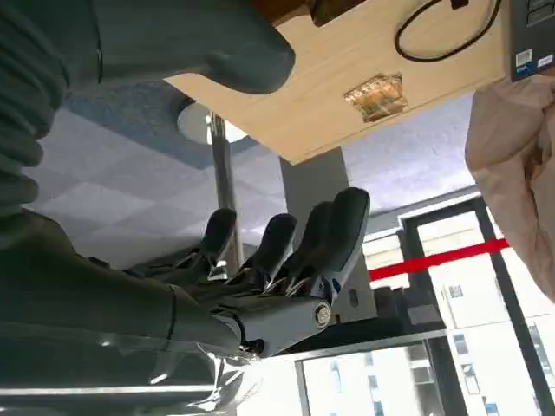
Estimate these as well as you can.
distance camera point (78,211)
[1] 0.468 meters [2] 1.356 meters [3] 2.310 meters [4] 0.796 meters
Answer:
3
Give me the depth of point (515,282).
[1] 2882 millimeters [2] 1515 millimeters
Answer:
1
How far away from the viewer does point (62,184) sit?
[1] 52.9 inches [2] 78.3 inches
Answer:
2
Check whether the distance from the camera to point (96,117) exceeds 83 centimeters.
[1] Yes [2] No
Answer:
1
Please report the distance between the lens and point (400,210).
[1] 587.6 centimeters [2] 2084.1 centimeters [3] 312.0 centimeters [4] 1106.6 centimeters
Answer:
3
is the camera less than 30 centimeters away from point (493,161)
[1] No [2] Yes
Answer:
1
